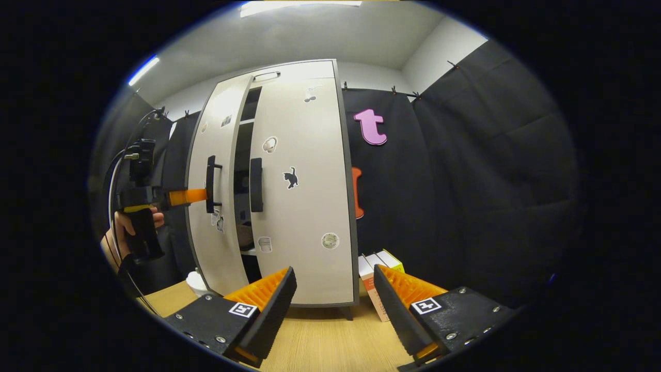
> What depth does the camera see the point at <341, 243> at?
Depth: 40.5 centimeters.
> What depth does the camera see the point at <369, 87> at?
Depth: 124.5 centimeters.
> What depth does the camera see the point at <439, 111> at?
Depth: 81.3 centimeters.
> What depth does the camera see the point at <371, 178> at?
Depth: 90.4 centimeters.
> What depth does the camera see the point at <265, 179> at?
Depth: 41.9 centimeters.
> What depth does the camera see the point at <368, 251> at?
Depth: 85.6 centimeters.
